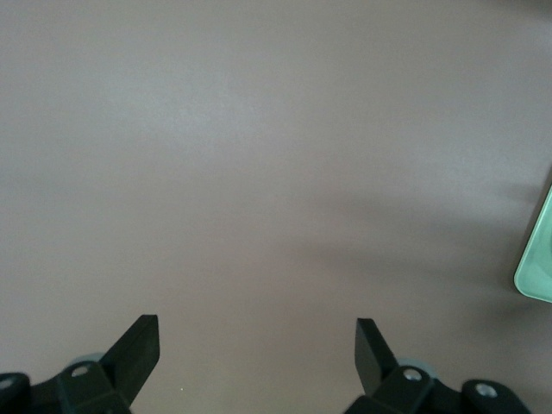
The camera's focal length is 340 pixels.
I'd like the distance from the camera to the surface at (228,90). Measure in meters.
0.580
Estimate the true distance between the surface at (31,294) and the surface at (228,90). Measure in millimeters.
554
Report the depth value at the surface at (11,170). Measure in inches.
24.3
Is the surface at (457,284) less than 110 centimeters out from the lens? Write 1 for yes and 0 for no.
1
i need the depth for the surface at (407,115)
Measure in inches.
22.6
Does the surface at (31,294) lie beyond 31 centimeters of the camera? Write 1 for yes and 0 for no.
1
